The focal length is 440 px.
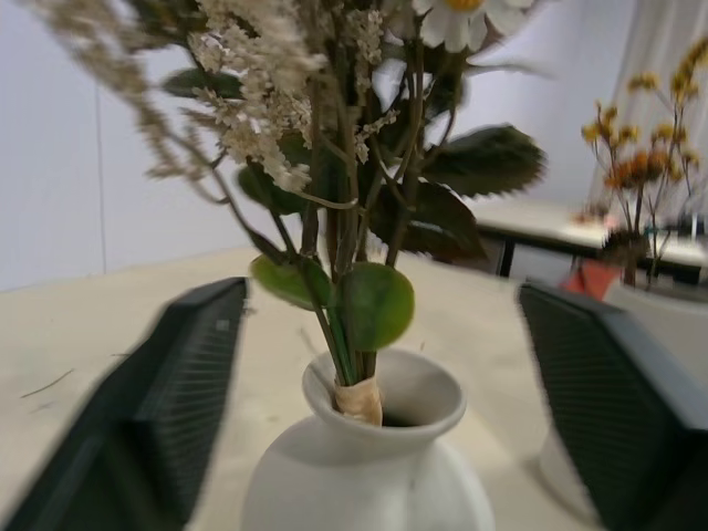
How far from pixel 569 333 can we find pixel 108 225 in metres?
0.60

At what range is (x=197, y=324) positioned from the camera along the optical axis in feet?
0.23

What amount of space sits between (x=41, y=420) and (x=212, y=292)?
27.1 cm

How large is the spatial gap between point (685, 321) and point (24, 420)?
38.5cm

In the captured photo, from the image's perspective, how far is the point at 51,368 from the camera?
1.071ft

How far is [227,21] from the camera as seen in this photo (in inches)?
4.26

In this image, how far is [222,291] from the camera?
0.284 ft

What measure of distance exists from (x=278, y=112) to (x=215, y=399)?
7.7 centimetres

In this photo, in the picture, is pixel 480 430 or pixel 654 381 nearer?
pixel 654 381

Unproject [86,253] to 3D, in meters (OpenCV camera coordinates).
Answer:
(-0.335, -0.017, 0.543)

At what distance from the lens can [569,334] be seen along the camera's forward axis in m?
0.08

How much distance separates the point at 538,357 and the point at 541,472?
238 mm

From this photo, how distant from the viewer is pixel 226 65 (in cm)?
11.3

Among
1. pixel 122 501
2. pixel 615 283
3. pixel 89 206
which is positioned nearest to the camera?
pixel 122 501

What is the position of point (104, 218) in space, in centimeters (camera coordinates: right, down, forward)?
(-31.6, -6.2, 54.9)

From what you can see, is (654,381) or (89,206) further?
(89,206)

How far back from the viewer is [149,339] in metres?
0.07

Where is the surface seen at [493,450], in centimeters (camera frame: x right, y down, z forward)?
(9.6, 12.6, 29.8)

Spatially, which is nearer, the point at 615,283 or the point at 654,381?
the point at 654,381

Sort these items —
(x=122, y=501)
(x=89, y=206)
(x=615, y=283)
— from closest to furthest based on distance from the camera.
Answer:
1. (x=122, y=501)
2. (x=615, y=283)
3. (x=89, y=206)

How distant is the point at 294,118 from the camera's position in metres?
0.12

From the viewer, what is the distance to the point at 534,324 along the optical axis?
0.09 meters

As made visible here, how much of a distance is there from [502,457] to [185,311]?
0.922ft
